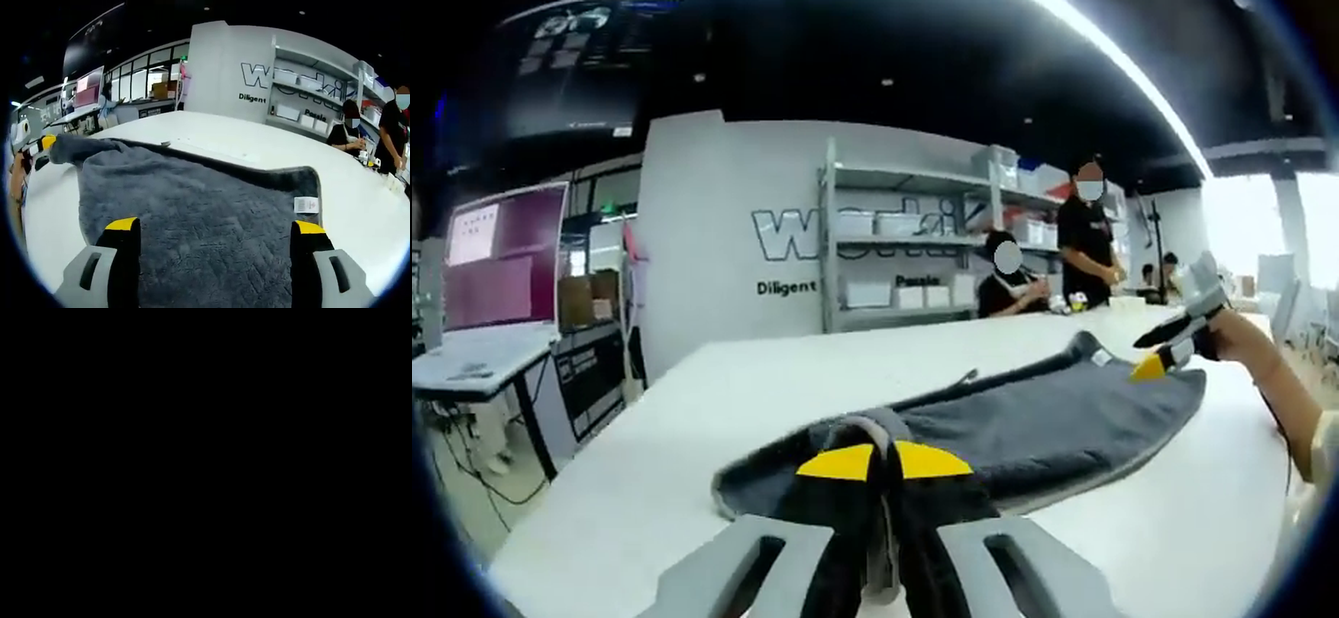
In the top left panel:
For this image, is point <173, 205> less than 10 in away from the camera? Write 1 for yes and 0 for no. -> 1
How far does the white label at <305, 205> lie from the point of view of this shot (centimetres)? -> 19.4
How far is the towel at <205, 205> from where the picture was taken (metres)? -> 0.205
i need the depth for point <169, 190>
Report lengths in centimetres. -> 22.7
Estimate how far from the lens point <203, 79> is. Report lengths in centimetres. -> 235.9
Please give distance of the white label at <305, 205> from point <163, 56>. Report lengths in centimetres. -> 460.0
